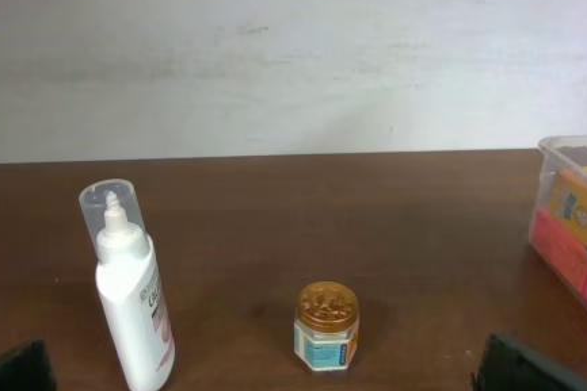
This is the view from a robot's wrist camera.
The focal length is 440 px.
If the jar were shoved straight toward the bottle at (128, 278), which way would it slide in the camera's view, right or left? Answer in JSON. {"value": "left"}
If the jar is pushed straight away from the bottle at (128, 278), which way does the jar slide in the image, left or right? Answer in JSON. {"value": "right"}
